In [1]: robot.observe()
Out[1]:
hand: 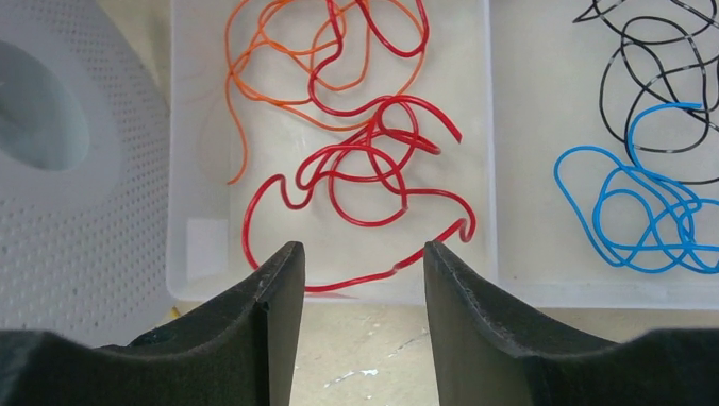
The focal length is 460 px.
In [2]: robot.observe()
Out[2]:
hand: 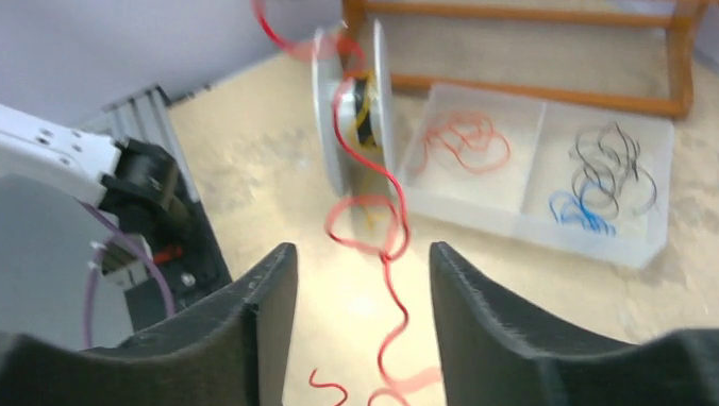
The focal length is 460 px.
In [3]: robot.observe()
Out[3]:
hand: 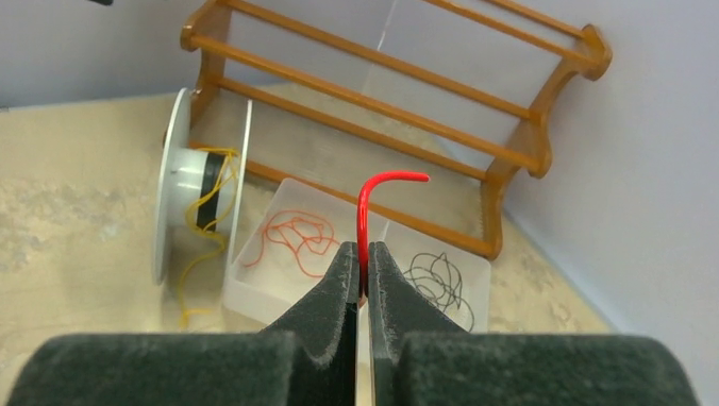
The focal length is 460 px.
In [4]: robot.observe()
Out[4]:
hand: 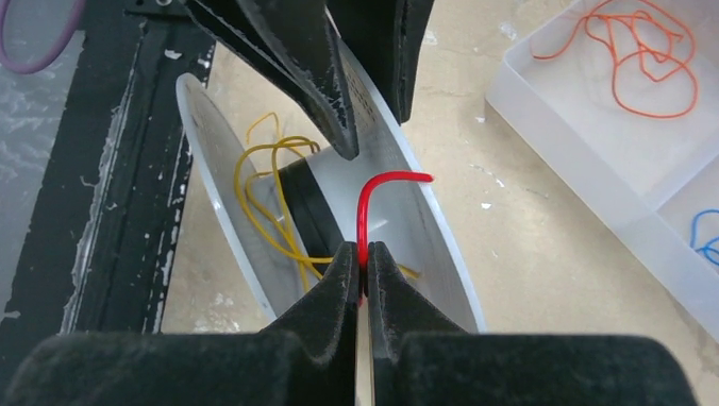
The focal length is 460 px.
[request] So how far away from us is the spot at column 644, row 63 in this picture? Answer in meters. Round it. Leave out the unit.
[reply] 0.37
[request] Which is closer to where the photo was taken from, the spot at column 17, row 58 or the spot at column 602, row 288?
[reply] spot at column 602, row 288
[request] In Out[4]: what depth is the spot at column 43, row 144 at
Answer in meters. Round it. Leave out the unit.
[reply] 0.37
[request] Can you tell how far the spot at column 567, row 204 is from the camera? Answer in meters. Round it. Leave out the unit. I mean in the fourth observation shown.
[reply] 0.35
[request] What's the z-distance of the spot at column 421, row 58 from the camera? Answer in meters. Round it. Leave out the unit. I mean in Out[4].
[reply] 0.38
